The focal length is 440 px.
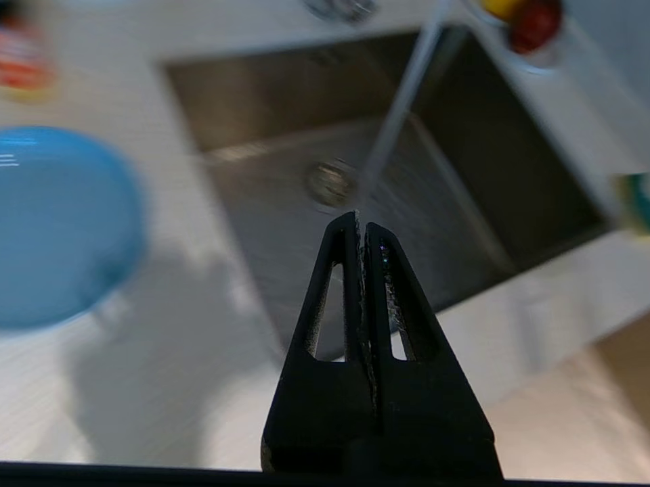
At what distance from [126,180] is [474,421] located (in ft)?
1.417

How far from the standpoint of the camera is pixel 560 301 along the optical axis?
0.513 meters

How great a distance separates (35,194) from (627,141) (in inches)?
30.81

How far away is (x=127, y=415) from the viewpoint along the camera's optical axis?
1.153ft

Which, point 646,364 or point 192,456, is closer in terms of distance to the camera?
point 192,456

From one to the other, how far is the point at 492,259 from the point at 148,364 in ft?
2.041

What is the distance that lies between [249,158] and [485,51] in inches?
16.77

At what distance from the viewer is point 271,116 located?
69.7cm

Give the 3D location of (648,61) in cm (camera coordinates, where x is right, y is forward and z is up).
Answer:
(46.2, 64.1, 26.1)

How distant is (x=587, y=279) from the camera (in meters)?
0.538

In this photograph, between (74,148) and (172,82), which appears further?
(172,82)

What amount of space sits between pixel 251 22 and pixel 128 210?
336 mm

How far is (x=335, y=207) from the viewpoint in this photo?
0.755 m

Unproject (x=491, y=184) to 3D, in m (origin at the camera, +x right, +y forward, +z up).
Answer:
(0.293, 0.788, 0.104)

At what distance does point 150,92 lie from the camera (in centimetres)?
50.4

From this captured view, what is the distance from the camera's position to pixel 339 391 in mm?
82

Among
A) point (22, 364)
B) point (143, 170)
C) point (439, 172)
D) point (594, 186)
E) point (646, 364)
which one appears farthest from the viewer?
point (646, 364)

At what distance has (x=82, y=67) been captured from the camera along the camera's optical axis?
1.620ft

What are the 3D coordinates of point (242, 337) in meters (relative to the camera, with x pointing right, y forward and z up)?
(-0.077, 0.405, -0.088)

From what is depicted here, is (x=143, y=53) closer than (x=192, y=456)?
No

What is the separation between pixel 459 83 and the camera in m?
0.794

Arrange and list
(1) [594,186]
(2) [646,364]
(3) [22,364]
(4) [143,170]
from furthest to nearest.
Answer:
1. (2) [646,364]
2. (1) [594,186]
3. (4) [143,170]
4. (3) [22,364]

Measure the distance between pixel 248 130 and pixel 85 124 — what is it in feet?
0.904
